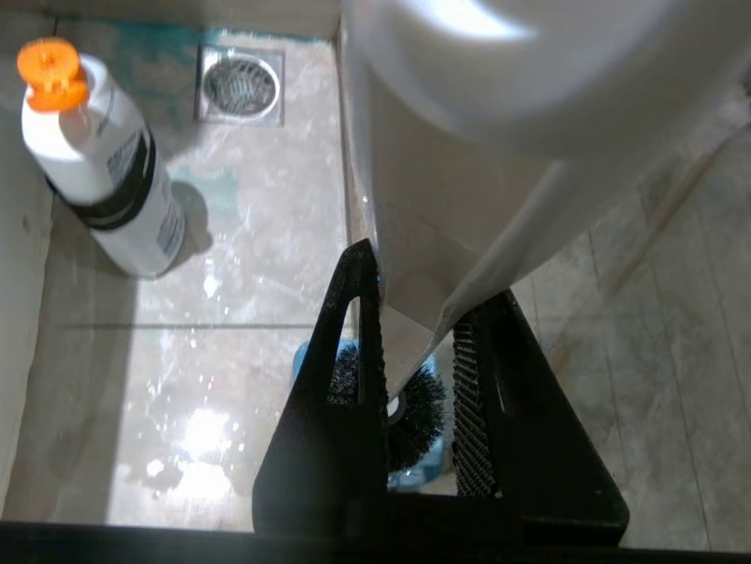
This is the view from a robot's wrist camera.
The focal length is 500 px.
An arm moving in from the image's left side grabs the first object it reaches horizontally. Which is it, the floor drain near (242,71) or the orange cap near (48,63)?
(A) the orange cap (B) the floor drain
(A)
Which is horizontally closer to the image's right edge, the floor drain near (242,71) or the orange cap near (48,63)?
(A) the floor drain (B) the orange cap
(A)
